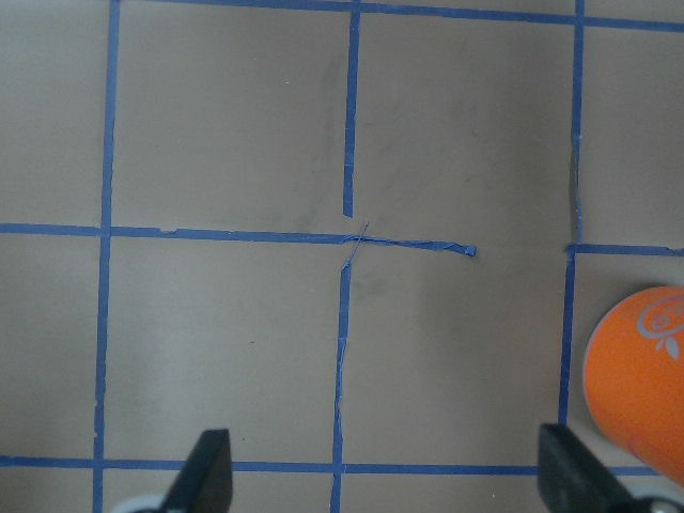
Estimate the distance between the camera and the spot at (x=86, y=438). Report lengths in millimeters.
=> Looks like 503 mm.
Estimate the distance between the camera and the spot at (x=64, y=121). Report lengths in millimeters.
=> Looks like 494 mm.
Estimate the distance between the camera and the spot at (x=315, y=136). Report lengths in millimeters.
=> Looks like 506 mm.
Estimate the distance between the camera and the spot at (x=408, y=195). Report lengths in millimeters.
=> Looks like 511 mm.
